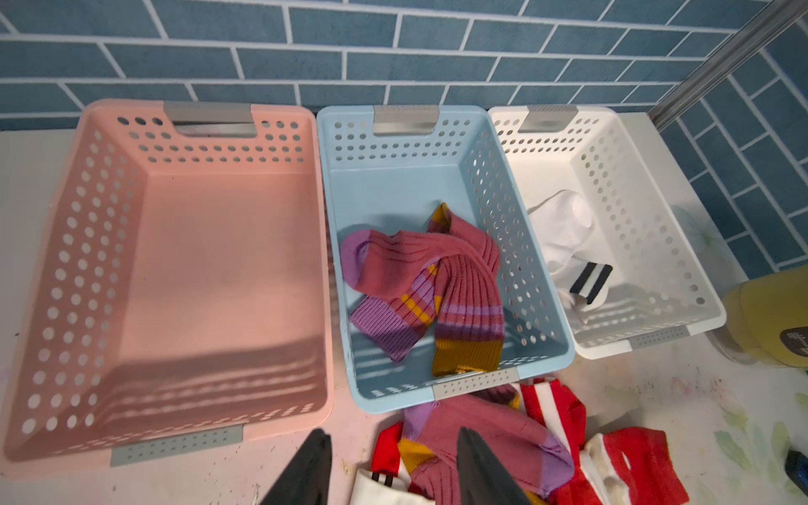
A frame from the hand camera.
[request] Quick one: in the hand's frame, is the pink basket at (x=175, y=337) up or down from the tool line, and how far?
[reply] Down 97 millimetres.
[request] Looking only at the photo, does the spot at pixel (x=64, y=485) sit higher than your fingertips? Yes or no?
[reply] No.
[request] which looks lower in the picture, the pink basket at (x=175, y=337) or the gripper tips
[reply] The gripper tips.
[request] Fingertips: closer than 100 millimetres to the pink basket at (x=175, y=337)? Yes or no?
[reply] No.
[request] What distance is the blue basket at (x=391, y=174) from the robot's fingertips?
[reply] 339 millimetres.
